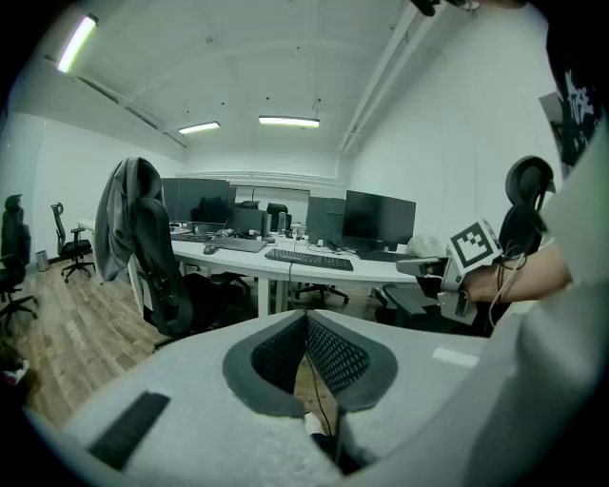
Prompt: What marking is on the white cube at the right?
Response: A black-and-white square marker pattern

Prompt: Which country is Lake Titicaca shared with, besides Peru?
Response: Lake Titicaca is shared between Peru and Bolivia.

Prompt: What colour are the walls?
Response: The walls are white.

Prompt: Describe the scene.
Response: This is a wide-angle view of an office with desks, monitors, keyboards and office chairs under bright ceiling lights. A gripper's two dark jaws are at the bottom, and a person's arm reaches in from the right. A grey garment hangs over a chair on the left.

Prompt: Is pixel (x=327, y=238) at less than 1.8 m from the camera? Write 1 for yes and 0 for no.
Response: 1

